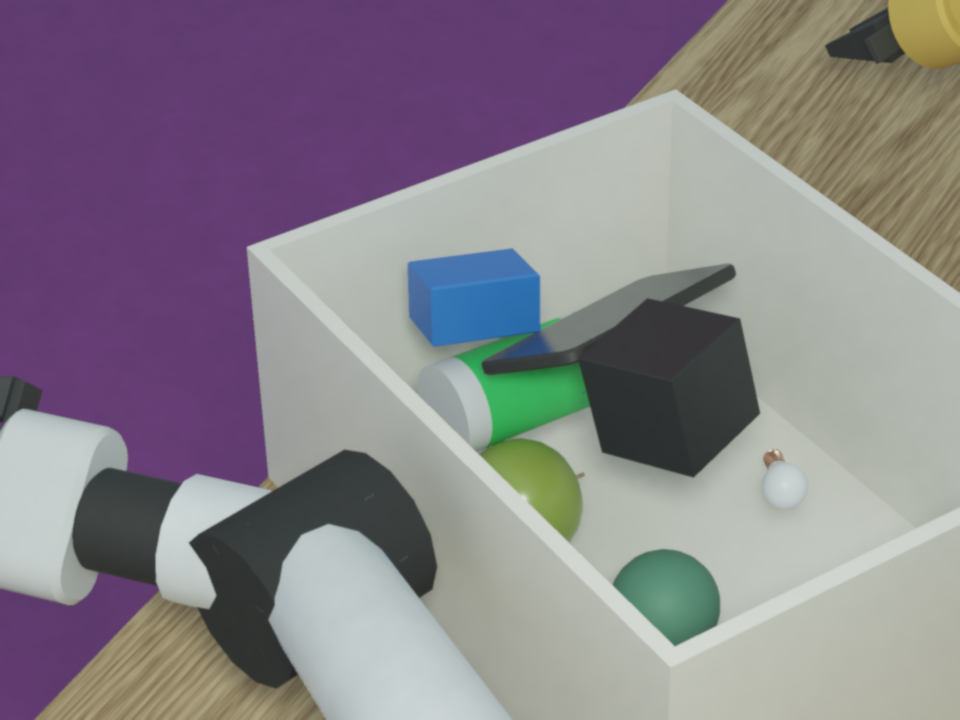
Q: What's the depth of pixel (810, 63) in this frame?
(A) 84 cm
(B) 38 cm
(C) 397 cm
(D) 182 cm
A: (D)
Q: what depth is the block at pixel (670, 386) at
(A) 57 cm
(B) 123 cm
(C) 27 cm
A: (B)
Q: Taking depth into account, what's the distance between pixel (810, 63) and the phone at pixel (602, 319)?
(A) 57 cm
(B) 93 cm
A: (A)
Q: what is distance between the block at pixel (670, 386) and the ball at pixel (671, 593)
(A) 12 cm
(B) 6 cm
(C) 1 cm
(D) 3 cm
A: (A)
